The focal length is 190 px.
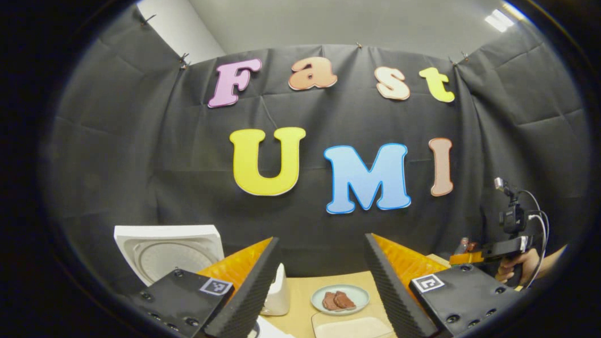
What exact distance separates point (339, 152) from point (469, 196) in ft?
2.23

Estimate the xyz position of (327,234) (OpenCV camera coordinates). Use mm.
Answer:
(109, 323, 731)

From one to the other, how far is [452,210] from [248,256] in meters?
0.90

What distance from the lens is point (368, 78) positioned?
75.9 cm

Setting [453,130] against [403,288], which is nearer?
[403,288]

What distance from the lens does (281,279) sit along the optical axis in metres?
0.51

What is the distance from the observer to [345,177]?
0.73 meters

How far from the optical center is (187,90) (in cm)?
86.9

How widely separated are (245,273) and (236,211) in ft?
2.39

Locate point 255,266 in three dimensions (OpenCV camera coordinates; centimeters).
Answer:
(-3.2, 7.5, 10.5)

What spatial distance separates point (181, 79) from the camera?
885 mm

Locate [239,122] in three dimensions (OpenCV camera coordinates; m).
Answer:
(-0.300, -0.251, 0.825)

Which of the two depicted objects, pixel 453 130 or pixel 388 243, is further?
pixel 453 130

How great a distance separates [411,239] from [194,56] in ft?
8.27

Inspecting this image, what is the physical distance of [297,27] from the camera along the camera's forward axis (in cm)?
159.5

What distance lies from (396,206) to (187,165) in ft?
3.27

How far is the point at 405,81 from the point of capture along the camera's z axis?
2.382 feet

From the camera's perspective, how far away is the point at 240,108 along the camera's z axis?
83.8cm

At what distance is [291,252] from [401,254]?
732 millimetres

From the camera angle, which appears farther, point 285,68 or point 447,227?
point 285,68

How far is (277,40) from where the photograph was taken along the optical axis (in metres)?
1.83

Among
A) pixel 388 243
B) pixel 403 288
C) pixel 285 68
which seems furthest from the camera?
pixel 285 68

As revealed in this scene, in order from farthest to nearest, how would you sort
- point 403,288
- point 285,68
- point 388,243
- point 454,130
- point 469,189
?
1. point 285,68
2. point 454,130
3. point 469,189
4. point 388,243
5. point 403,288
